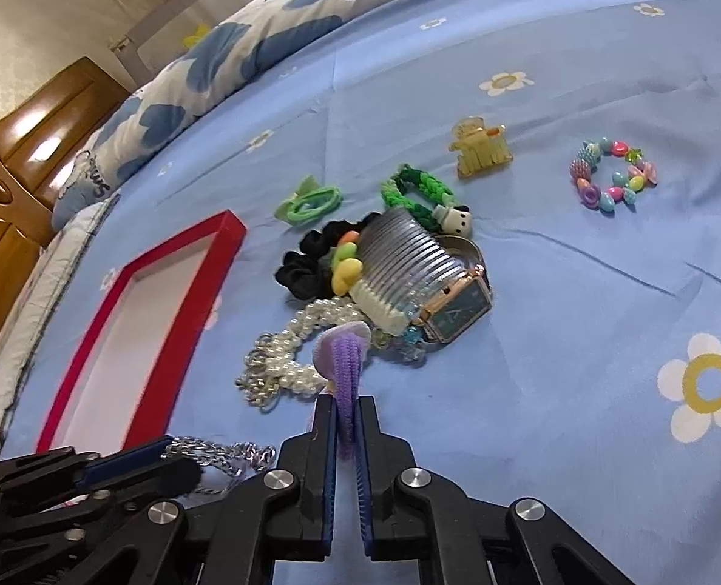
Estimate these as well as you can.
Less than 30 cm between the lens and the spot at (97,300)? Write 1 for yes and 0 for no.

0

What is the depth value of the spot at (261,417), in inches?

around 7.5 in

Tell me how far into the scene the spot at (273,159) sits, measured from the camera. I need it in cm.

around 40.6 cm

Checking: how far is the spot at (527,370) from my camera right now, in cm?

around 14.0 cm

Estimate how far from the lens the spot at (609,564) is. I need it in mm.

around 45 mm

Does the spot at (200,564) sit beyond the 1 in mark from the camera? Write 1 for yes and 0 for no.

1

